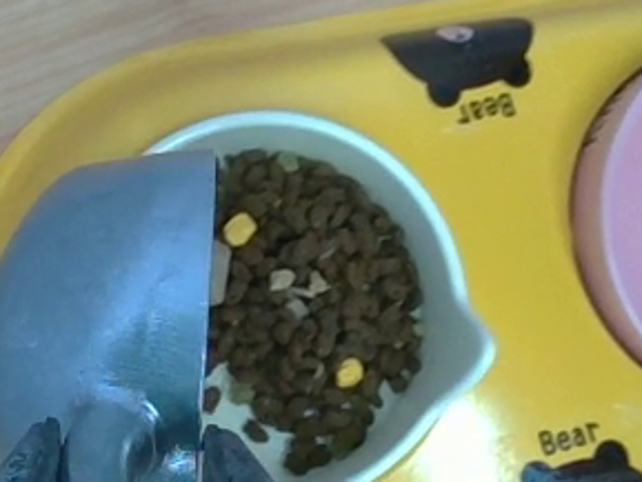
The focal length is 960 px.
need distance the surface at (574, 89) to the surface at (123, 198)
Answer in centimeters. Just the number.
22
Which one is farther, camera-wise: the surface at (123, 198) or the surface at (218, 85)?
surface at (218, 85)
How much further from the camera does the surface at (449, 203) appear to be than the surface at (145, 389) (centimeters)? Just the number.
18
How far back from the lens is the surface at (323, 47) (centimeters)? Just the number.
35
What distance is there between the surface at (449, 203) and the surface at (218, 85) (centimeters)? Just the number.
9
